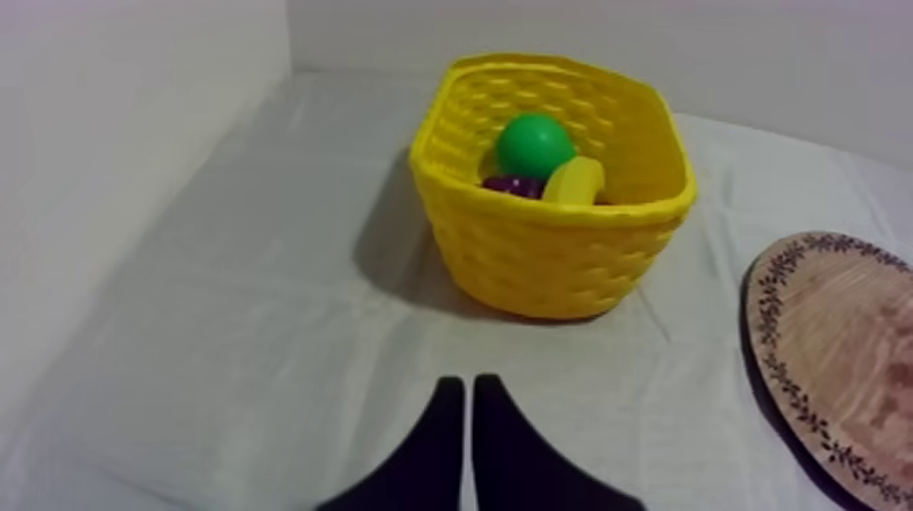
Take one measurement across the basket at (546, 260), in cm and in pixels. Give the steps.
Real size ≈ 17.0 cm
Opposite edges: (414, 143), (673, 229)
Size in the image = sqrt((673 - 414)^2 + (229 - 143)^2) = 273 px
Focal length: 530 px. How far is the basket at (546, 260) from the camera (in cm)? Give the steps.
Distance from the camera = focal length * real size / size in the image = 530 * 17.0 / 273 = 33.0 cm
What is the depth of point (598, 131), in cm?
46.6
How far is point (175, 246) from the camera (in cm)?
42.4
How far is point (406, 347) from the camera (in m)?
0.345
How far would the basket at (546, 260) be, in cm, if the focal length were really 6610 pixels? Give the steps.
Distance from the camera = focal length * real size / size in the image = 6610 * 17.0 / 273 = 411.6 cm
